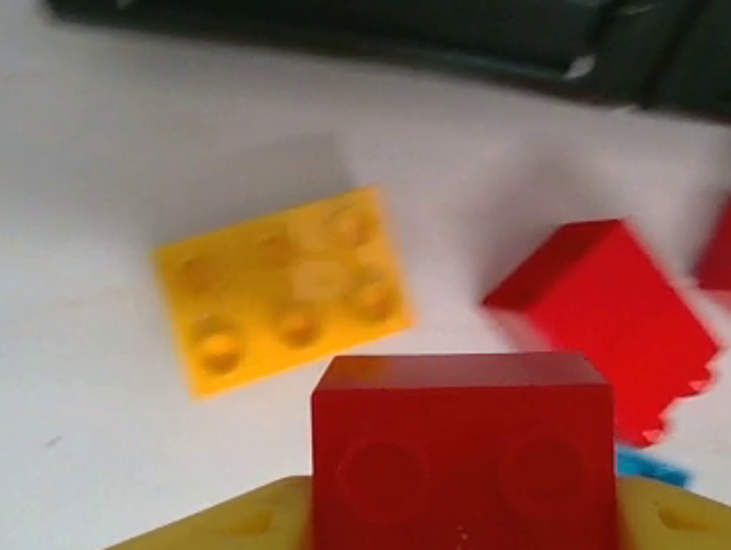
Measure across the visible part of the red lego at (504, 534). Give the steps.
True size ≈ 3.0 cm
Edges: (312, 534), (618, 534)
Size in the image = 618 - 312 = 306 px
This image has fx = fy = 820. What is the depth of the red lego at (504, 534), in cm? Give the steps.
Depth = focal length × true size / size in the image = 820 × 3.0 / 306 = 8.0 cm
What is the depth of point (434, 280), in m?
0.194
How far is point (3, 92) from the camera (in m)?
0.170
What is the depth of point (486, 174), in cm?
19.9
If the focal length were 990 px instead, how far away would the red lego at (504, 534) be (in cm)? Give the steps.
Depth = focal length × true size / size in the image = 990 × 3.0 / 306 = 9.7 cm
